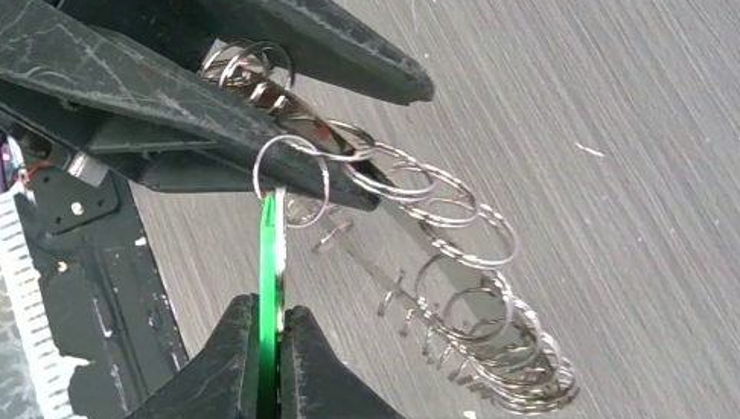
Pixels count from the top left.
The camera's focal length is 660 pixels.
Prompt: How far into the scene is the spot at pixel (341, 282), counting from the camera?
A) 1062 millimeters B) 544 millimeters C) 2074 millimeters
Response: B

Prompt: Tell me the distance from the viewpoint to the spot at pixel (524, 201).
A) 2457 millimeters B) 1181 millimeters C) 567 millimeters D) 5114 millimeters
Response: C

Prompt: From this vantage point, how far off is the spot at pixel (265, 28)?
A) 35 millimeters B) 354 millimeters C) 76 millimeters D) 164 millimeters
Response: D

